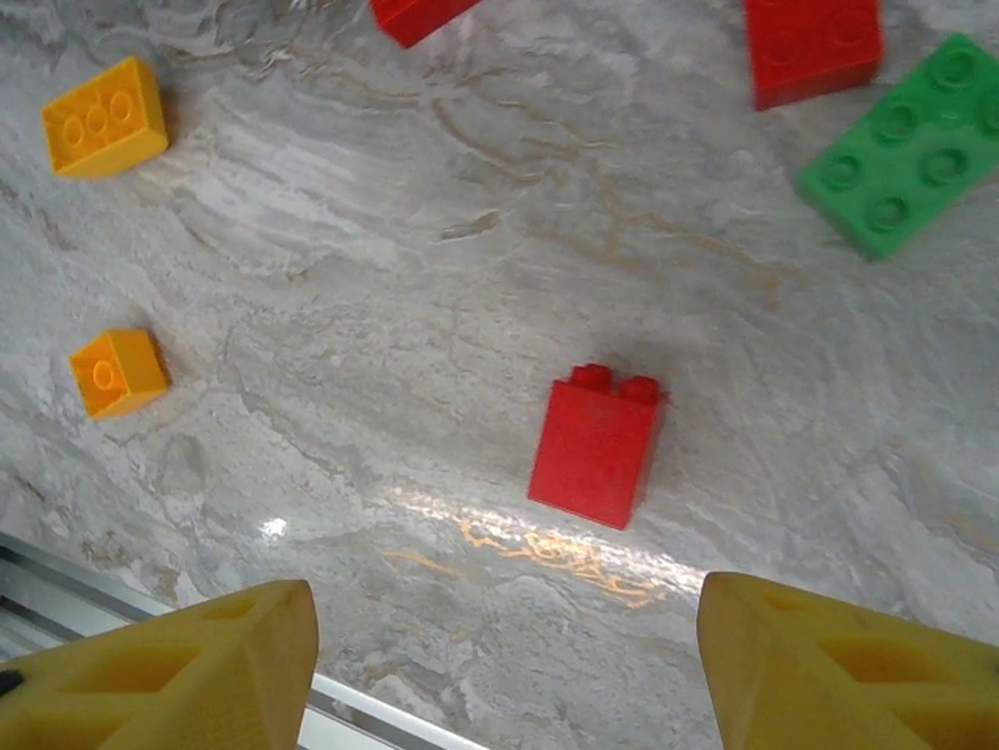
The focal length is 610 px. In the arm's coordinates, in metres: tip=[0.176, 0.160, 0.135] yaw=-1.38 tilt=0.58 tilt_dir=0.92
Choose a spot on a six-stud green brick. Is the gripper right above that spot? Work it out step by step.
Six-stud green brick: at (924, 144)
Where the gripper would land: (631, 488)
Error right in the image ≈ 0.075 m
Error up in the image ≈ 0.091 m
Image right, in the arm's axes = (cos(yaw), sin(yaw)) = (cos(-1.38), sin(-1.38)) = (0.190, -0.982)
Image up, in the arm's axes = (-sin(yaw), cos(yaw)) = (0.982, 0.190)
Move = error right × image right + error up × image up = 0.075 × (0.190, -0.982) + 0.091 × (0.982, 0.190) = (0.104, -0.056) m
Goal = tip + move = (0.176, 0.160) + (0.104, -0.056) = (0.280, 0.104) m
Distance to move = √(0.104² + (-0.056)²) = 0.118 m
Lined up (within 0.02 m)? 0.118 ≥ 0.02, so no
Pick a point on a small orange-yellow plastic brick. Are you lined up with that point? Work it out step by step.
Small orange-yellow plastic brick: at (105, 125)
Where the gripper would land: (631, 488)
Error right in the image ≈ -0.225 m
Error up in the image ≈ 0.144 m
Image right, in the arm's axes = (cos(yaw), sin(yaw)) = (cos(-1.38), sin(-1.38)) = (0.190, -0.982)
Image up, in the arm's axes = (-sin(yaw), cos(yaw)) = (0.982, 0.190)
Move = error right × image right + error up × image up = -0.225 × (0.190, -0.982) + 0.144 × (0.982, 0.190) = (0.099, 0.248) m
Goal = tip + move = (0.176, 0.160) + (0.099, 0.248) = (0.275, 0.408) m
Distance to move = √(0.099² + 0.248²) = 0.267 m
Lined up (within 0.02 m)? 0.267 ≥ 0.02, so no
